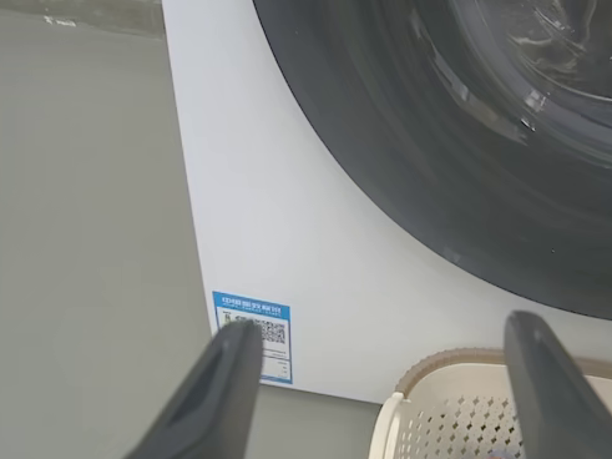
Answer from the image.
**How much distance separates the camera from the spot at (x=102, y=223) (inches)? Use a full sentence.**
In camera coordinates, the spot at (x=102, y=223) has a depth of 31.5 inches.

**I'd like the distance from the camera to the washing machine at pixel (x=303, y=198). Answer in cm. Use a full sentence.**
The washing machine at pixel (x=303, y=198) appears at a camera distance of 43.5 centimetres.

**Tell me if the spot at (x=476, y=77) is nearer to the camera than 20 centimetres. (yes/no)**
No.

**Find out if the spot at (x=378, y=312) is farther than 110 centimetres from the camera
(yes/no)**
No.

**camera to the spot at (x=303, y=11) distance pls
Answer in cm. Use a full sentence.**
The distance between the lens and the spot at (x=303, y=11) is 32.3 centimetres.

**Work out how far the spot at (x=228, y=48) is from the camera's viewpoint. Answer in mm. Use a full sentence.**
The z-distance from the camera to the spot at (x=228, y=48) is 375 millimetres.

